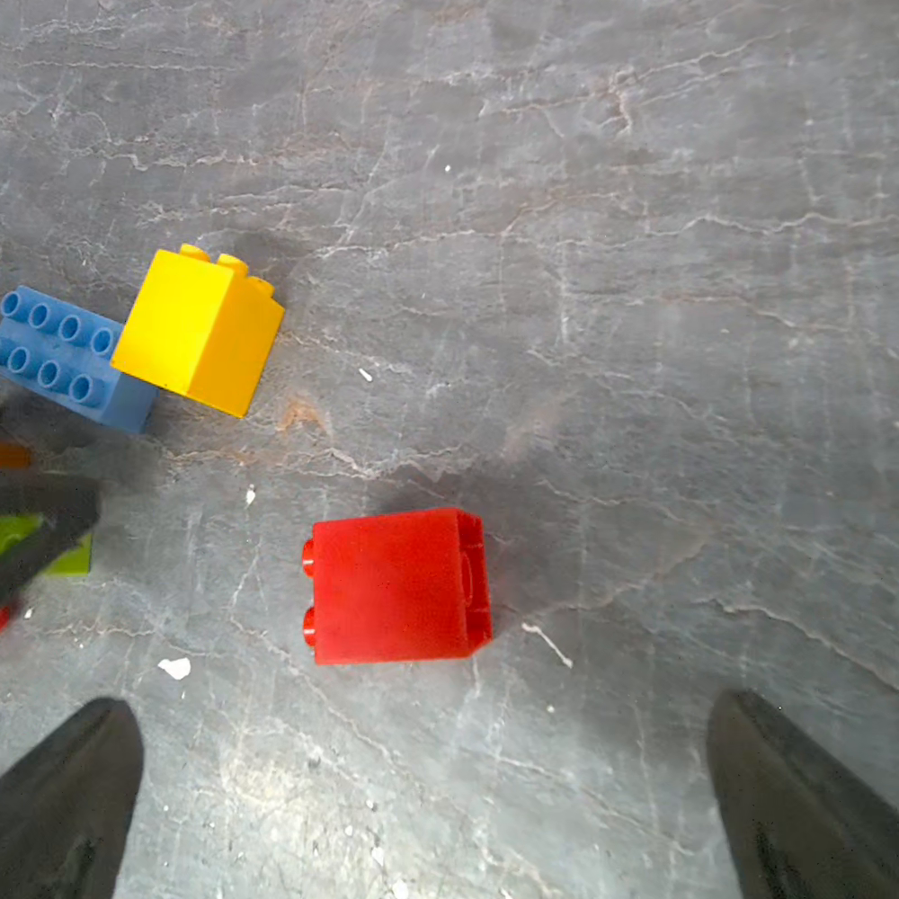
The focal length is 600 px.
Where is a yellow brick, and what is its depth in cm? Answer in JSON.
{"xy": [203, 317], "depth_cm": 18.1}
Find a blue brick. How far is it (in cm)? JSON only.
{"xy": [48, 351], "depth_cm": 21.4}
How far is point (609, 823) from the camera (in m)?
0.15
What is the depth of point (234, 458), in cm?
20.3
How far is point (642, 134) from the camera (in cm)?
18.8
